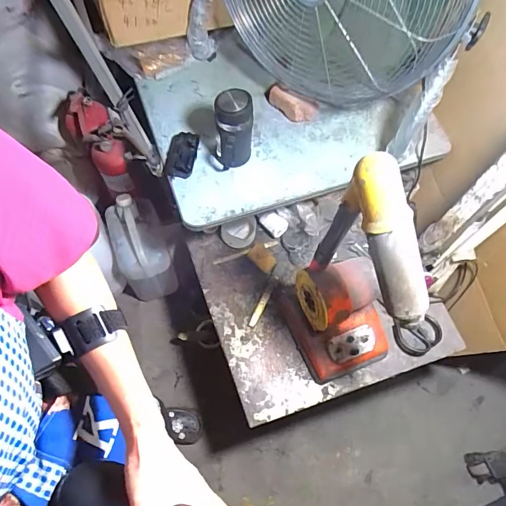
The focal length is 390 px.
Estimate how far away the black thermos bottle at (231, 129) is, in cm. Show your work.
Endpoints: (232, 88), (235, 168)
Real span ≈ 16.7 cm
Apparent span = √((235 - 232)² + (168 - 88)²) = 80 px
Distance = focal length × real span / apparent span = 390 × 16.7 / 80 = 81.4 cm
